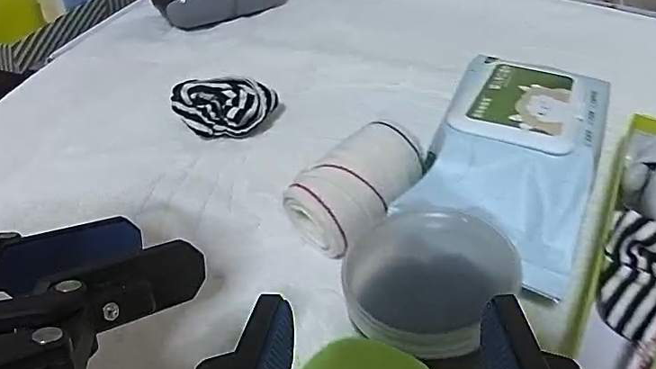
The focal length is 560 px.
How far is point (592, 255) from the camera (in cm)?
25.9
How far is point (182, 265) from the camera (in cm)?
15.6
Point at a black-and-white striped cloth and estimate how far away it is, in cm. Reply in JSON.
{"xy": [217, 109], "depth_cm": 37.5}
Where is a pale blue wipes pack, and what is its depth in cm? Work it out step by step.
Location: (512, 157)
Endpoints: (445, 120), (589, 198)
Size in the image = √((589 - 445)² + (198 - 120)²) = 164 px
Real size ≈ 7.8 cm
Distance from the camera = focal length · real size / size in the image = 560 · 7.8 / 164 = 26.6 cm
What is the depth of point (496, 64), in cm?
33.2
